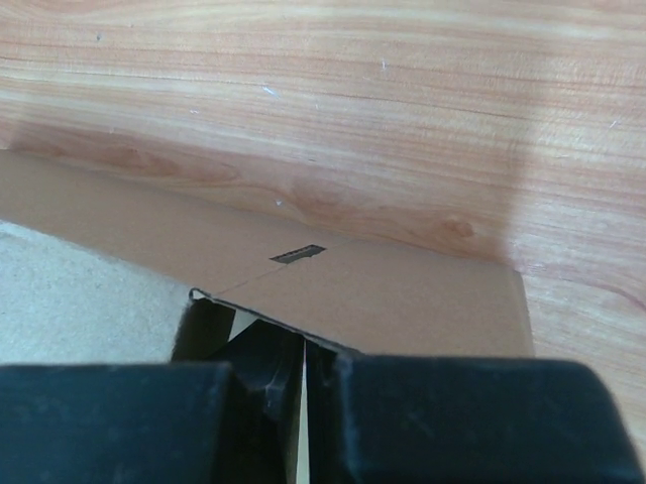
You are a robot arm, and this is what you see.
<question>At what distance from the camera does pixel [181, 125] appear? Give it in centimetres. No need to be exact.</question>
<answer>Roughly 17 cm</answer>
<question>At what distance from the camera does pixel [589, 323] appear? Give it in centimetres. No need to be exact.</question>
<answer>Roughly 13 cm</answer>
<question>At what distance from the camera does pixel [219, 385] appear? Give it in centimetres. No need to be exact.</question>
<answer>Roughly 3 cm</answer>
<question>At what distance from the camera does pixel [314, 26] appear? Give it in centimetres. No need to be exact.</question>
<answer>Roughly 15 cm</answer>
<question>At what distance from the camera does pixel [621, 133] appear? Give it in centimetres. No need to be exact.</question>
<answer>Roughly 12 cm</answer>
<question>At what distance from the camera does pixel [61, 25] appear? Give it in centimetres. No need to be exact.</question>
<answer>Roughly 18 cm</answer>
